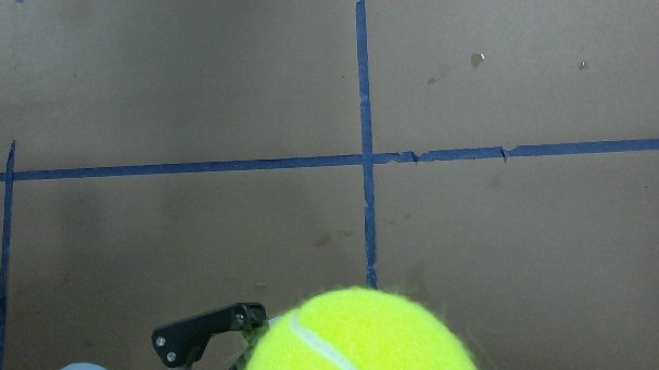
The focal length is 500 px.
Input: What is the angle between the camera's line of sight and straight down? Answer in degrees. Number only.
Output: 11
